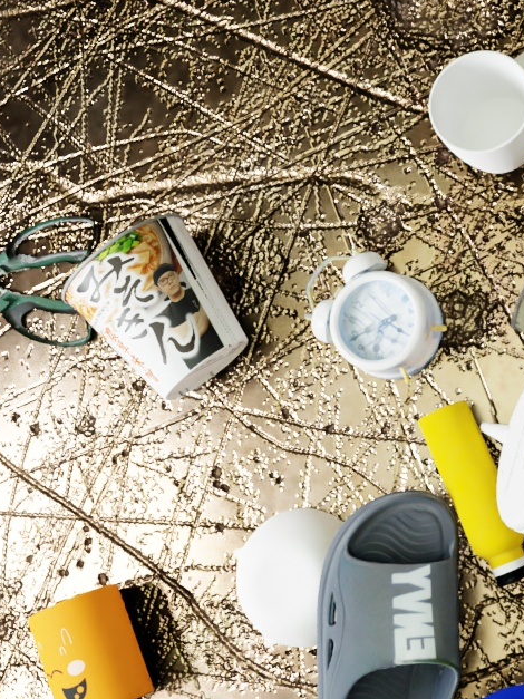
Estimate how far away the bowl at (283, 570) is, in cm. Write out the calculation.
Edges: (289, 509), (289, 647)
Real span ≈ 11.3 cm
Span in pixels = 647 - 509 = 138 px
Focal length ≈ 1020 px
Depth = focal length * real span / span in pixels = 1020 * 11.3 / 138 = 83.5 cm
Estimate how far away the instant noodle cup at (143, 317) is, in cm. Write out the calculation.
Edges: (110, 238), (194, 388)
Real span ≈ 14.6 cm
Span in pixels = sqrt((194 - 110)^2 + (388 - 238)^2) = 172 px
Depth = focal length * real span / span in pixels = 1020 * 14.6 / 172 = 86.6 cm
